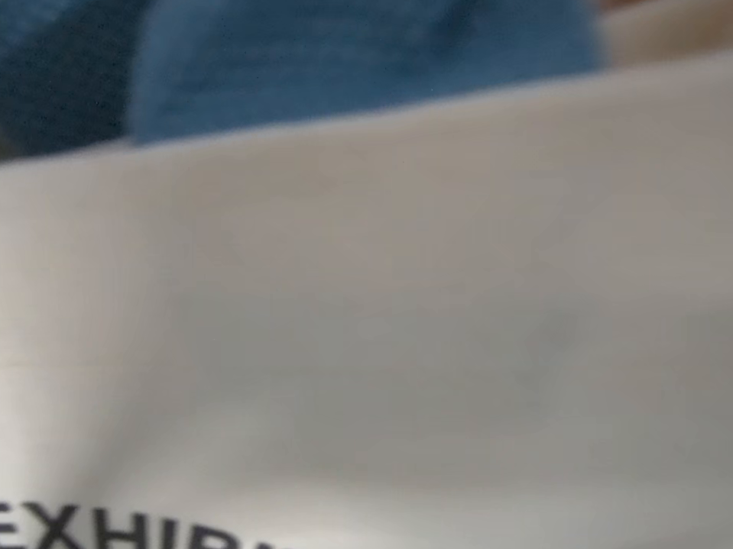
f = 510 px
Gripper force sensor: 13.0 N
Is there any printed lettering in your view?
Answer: Yes, there is some printed lettering in view.
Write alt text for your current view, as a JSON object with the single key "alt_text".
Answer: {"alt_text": "Blurry close-up of a pale surface with partly cut-off dark lettering, with blue textured material behind it."}
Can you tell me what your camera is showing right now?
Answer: I see a blurry close-up of a pale, off-white surface with dark lettering along its lower edge, and blue textured material behind it at the top.
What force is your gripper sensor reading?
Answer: My gripper force sensor reads 13.0 N.
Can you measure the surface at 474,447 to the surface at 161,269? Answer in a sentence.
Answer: The vector from the surface at 474,447 to the surface at 161,269 has a length of 2.2 inches.
